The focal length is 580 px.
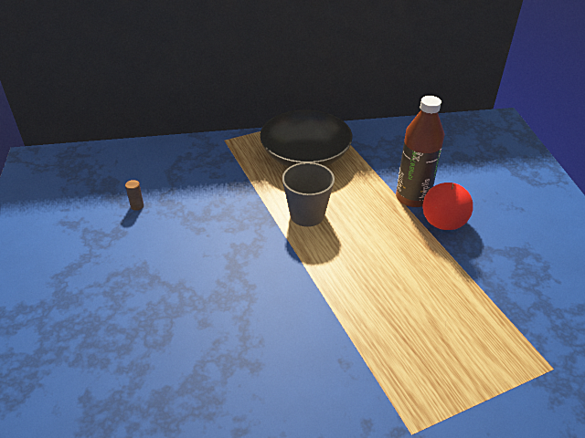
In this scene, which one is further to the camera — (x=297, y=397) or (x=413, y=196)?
(x=413, y=196)

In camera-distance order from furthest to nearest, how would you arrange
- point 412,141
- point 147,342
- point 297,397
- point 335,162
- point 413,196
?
point 335,162
point 413,196
point 412,141
point 147,342
point 297,397

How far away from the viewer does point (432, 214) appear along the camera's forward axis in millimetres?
928

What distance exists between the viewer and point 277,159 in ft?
3.408

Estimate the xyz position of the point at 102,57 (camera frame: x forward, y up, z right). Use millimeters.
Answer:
(1139, 316, -372)

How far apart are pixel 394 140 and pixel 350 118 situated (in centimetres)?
19.6

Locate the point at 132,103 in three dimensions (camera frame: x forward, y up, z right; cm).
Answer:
(121.5, 24.2, -33.5)

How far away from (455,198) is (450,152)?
233mm

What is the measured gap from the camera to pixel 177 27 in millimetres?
1120

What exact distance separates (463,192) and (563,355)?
11.10 inches

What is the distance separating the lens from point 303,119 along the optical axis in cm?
115.0

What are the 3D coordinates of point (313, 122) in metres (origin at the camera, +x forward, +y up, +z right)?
(1.149, 0.191, 0.041)

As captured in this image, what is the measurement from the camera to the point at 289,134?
114.3 centimetres

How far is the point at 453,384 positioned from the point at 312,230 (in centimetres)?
33.6

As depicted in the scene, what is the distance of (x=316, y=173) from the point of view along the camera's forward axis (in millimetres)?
969

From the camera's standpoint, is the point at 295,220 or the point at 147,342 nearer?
the point at 147,342

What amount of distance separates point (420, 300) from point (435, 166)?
0.773ft

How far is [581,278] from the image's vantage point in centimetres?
88.4

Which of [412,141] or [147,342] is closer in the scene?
[147,342]

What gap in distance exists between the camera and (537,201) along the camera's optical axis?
1017 millimetres

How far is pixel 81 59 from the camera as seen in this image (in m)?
1.135

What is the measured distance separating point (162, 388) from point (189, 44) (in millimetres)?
693

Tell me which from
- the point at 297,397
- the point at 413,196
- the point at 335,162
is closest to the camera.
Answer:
the point at 297,397
